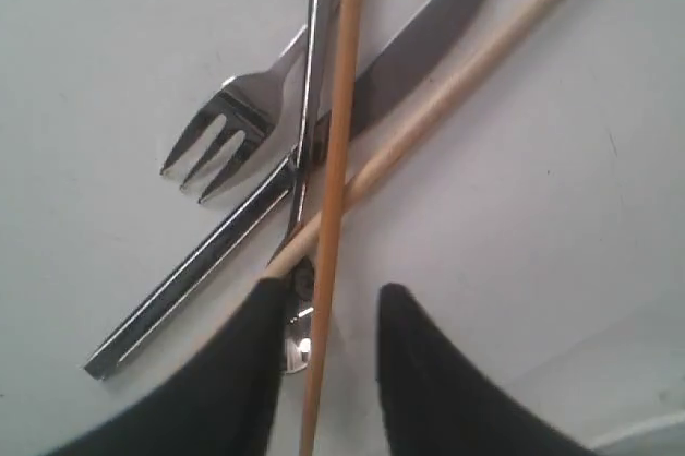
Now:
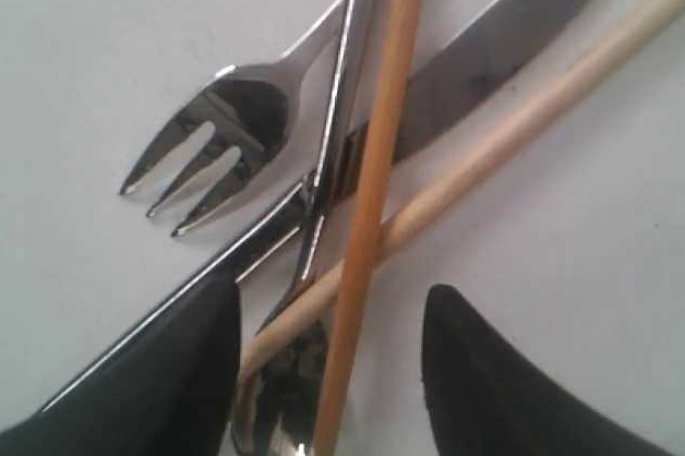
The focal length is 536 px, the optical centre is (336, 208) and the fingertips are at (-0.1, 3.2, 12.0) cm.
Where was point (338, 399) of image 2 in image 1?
[324, 322]
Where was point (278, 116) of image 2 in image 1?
[268, 108]
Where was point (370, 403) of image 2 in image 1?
[349, 318]
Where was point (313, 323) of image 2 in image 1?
[303, 257]
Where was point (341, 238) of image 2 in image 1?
[319, 194]
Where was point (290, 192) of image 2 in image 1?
[280, 164]
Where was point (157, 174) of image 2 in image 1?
[186, 157]
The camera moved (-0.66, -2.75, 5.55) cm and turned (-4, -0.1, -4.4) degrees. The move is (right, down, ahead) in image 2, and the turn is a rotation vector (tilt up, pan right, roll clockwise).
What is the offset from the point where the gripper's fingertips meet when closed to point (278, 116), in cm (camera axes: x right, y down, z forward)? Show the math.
Match in image 1: (268, 108)
Lens distortion: small
With the camera's turn undone = (268, 108) rotated by (4, 0.1, 4.4) degrees = (277, 64)
Shift in y = 64 - 116 = -52 px
Pixels from centre = 64 - 208 = -144 px
Depth = (focal length · move down - pixels from centre · move ahead) / shift = (536 · (-2.75) - (-144) · 5.55) / (-52) = (-1474 - (-799.2)) / (-52) = -674.8 / (-52) = 13.0 cm
Right of the camera = (x - centre x) · depth / focal length = (278 - 336) · 13.0 / 536 = -1.4 cm
Down from the camera = (y - centre y) · depth / focal length = (116 - 208) · 13.0 / 536 = -2.2 cm
From the fingertips = (right, down, depth) - fingertips = (-1.4, -2.2, 13.0) - (-0.1, 3.2, 12.0) = (-1.3, -5.4, 1.0) cm
If I closed now, would that point be between the fingertips? no
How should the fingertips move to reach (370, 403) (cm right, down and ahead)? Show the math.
Match in image 1: (349, 318)
Lens distortion: small
With the camera's turn undone = (349, 318) rotated by (4, 0.1, 4.4) degrees = (343, 280)
Shift in y = 280 - 403 = -123 px
Pixels from centre = 280 - 208 = 72 px
Depth = (focal length · move down - pixels from centre · move ahead) / shift = (536 · (-2.75) - 72 · 5.55) / (-123) = (-1474 - 399.6) / (-123) = -1873.6 / (-123) = 15.2 cm
Right of the camera = (x - centre x) · depth / focal length = (370 - 336) · 15.2 / 536 = 1.0 cm
Down from the camera = (y - centre y) · depth / focal length = (403 - 208) · 15.2 / 536 = 5.5 cm
From the fingertips = (right, down, depth) - fingertips = (1.0, 5.5, 15.2) - (-0.1, 3.2, 12.0) = (1.1, 2.3, 3.2) cm
If I closed now, would that point be between the fingertips? no
